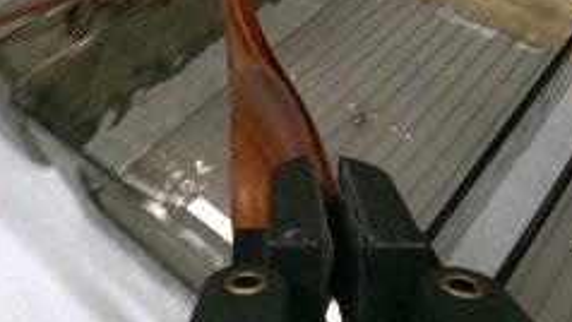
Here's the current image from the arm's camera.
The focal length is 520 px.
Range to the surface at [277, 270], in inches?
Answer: 2.9 in
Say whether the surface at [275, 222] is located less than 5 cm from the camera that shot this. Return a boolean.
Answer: false
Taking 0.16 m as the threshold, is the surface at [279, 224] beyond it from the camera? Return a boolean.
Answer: false
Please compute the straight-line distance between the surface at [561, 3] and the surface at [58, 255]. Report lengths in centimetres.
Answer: 29.7 cm
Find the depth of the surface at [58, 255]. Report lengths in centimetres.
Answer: 23.6 cm
